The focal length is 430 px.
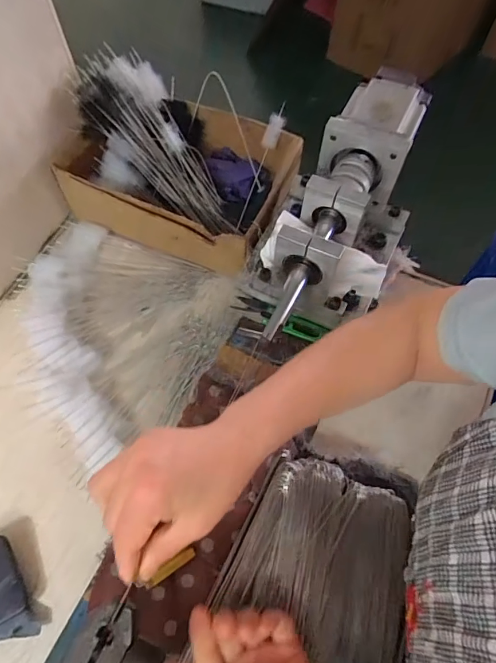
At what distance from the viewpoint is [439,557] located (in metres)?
0.29

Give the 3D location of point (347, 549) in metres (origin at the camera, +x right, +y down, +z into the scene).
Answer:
(0.102, 0.224, 0.438)

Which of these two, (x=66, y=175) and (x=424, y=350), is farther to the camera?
(x=66, y=175)

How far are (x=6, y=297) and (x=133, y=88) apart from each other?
32.4cm

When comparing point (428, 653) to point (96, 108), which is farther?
point (96, 108)

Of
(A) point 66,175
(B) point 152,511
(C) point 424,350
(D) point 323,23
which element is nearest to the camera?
(B) point 152,511

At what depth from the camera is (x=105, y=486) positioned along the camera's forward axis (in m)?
0.29

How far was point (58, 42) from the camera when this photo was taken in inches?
20.33

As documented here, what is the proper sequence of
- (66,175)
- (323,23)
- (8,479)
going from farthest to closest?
(323,23) → (66,175) → (8,479)

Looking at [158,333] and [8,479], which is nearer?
[8,479]

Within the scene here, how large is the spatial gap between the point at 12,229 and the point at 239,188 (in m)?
0.31

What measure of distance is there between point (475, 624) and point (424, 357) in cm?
18.8

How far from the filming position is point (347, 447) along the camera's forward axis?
485mm

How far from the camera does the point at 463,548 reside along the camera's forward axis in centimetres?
27.0

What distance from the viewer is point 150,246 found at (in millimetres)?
606

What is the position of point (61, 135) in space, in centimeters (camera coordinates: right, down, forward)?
(-24.6, -25.6, 56.9)

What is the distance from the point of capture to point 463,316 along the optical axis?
0.32 metres

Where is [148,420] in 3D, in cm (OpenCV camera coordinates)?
(-11.6, 10.4, 49.0)

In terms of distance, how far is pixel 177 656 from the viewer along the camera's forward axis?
35.1 centimetres

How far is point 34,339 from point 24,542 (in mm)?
223

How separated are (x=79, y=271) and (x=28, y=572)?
36.2cm

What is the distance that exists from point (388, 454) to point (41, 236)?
20.81 inches

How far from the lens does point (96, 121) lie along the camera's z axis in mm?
559
